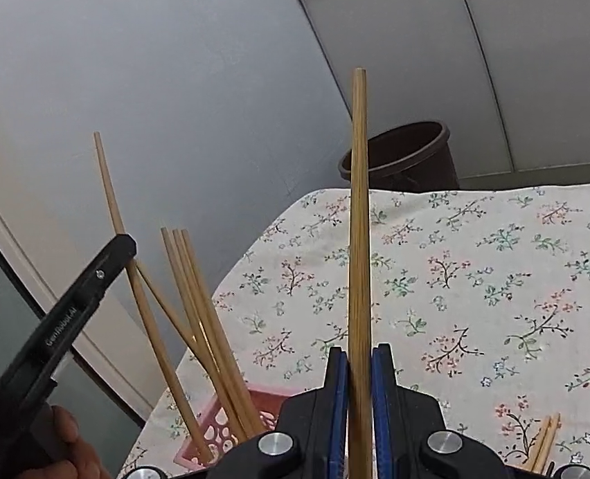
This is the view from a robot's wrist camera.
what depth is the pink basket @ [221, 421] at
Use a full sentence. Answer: The z-distance from the camera to the pink basket @ [221, 421] is 295 mm.
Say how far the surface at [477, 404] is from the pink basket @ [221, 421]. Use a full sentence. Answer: In the real scene, the surface at [477, 404] and the pink basket @ [221, 421] are separated by 199 mm, point to point.
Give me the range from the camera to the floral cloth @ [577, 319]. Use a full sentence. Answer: The camera sees the floral cloth @ [577, 319] at a depth of 303 mm.
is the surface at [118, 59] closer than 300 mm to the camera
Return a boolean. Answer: false
